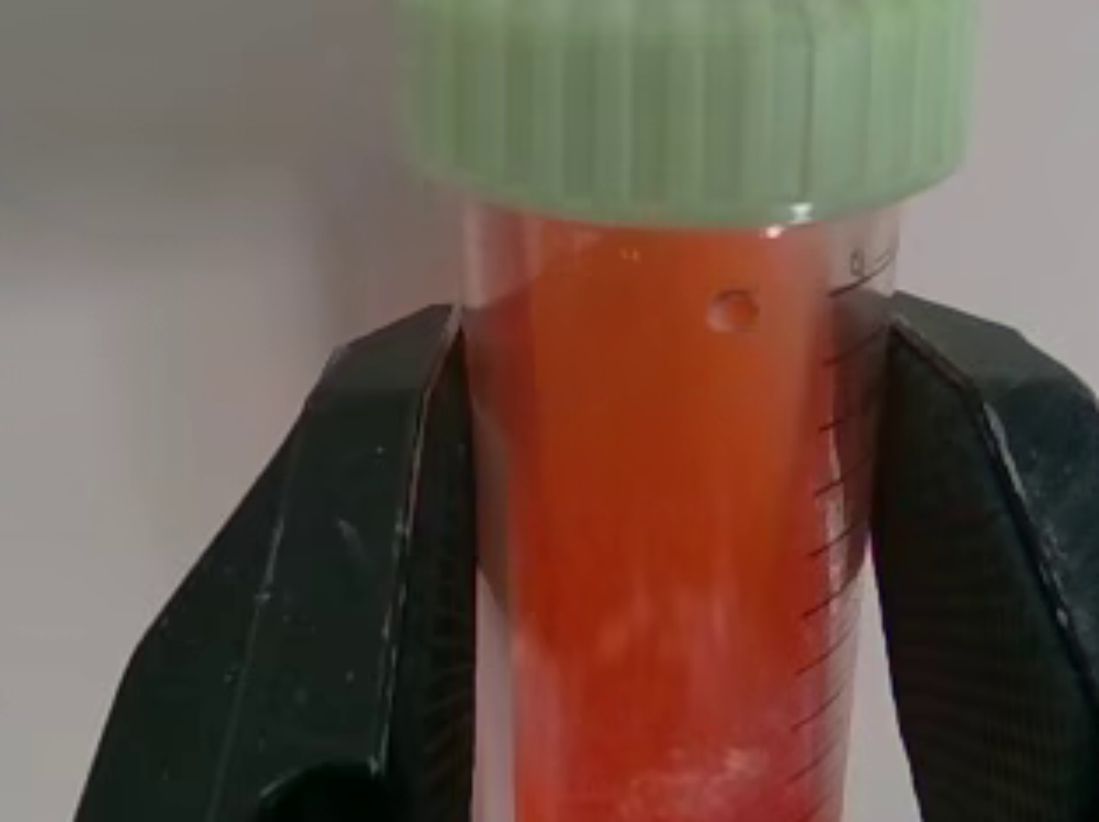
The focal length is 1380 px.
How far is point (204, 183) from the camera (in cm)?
11.2
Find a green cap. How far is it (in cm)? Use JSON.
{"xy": [617, 61], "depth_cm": 7.2}
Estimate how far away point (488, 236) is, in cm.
8.3
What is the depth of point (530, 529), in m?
0.087
